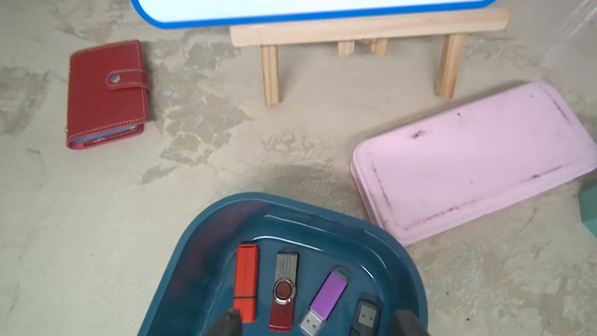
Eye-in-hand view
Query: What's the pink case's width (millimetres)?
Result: 90mm
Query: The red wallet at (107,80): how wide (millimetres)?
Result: 82mm
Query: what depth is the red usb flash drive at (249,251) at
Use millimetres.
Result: 250mm
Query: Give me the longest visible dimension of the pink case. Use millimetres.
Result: 205mm
